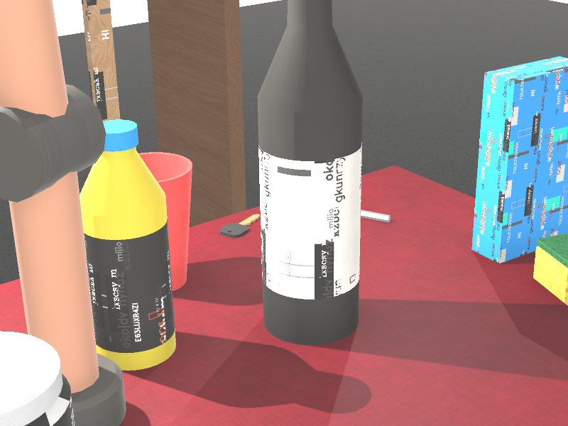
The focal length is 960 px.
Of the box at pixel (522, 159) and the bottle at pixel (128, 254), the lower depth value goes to the bottle.
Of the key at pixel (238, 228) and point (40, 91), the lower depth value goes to point (40, 91).
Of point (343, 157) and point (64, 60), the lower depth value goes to point (343, 157).
